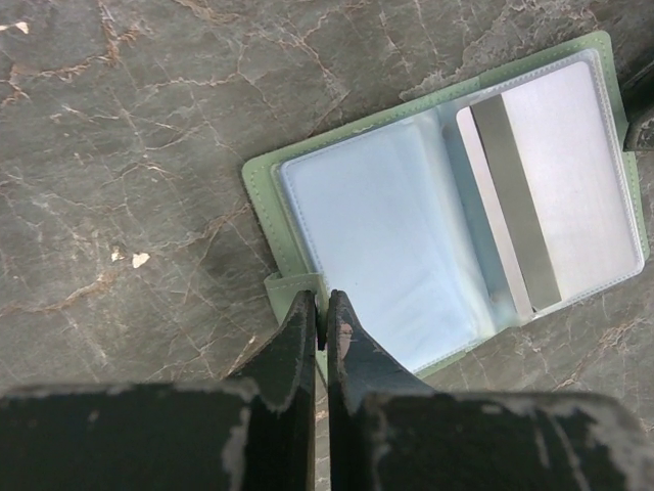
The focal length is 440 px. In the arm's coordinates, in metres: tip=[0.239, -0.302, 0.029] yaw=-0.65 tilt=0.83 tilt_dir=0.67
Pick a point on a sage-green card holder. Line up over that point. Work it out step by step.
Sage-green card holder: pixel (453, 209)
Going straight down, the gripper lands at: (309, 291)
Offset right in the picture: about 0.054 m
Offset up in the picture: about 0.031 m
Picture right, in the arm's axes = (cos(yaw), sin(yaw)) = (cos(-0.65), sin(-0.65)) = (0.796, -0.605)
Picture up, in the arm's axes = (-sin(yaw), cos(yaw)) = (0.605, 0.796)
Move = offset right * picture right + offset up * picture up = 0.054 * (0.796, -0.605) + 0.031 * (0.605, 0.796) = (0.062, -0.008) m
New position = tip + move = (0.239, -0.302) + (0.062, -0.008) = (0.301, -0.310) m
Length of the move = sqrt(0.062^2 + (-0.008)^2) = 0.063 m
Already lined up (within 0.02 m)? 0.063 >= 0.02, so no
